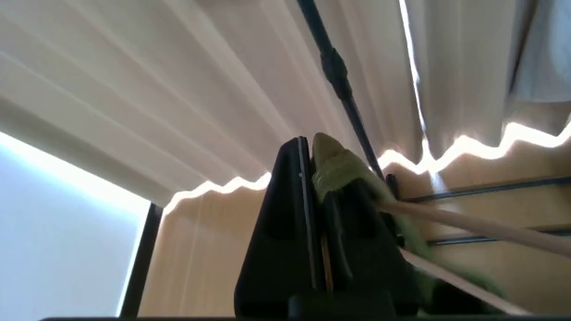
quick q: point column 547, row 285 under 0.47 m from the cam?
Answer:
No
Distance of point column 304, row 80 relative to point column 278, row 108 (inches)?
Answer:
4.7 in
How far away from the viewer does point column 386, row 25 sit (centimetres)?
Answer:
67.1 cm
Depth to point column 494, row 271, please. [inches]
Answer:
36.1 in
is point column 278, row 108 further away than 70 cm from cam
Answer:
Yes
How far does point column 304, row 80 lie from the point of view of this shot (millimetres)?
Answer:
889 mm
